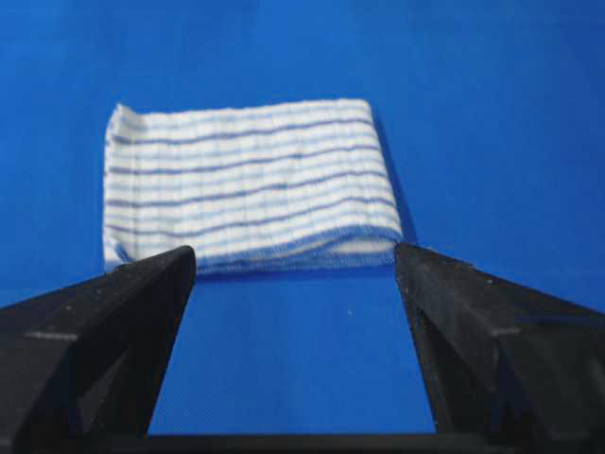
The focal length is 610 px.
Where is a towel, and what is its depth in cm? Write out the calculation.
Location: (295, 258)
Endpoints: (103, 191), (392, 183)
Span in the image = √((392 - 103)² + (191 - 183)²) = 289 px
Actual span ≈ 17.7 cm
Depth = focal length × actual span / span in the image = 610 × 17.7 / 289 = 37.4 cm
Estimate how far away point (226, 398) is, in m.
0.30
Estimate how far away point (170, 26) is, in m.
0.51
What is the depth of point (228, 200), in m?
0.38
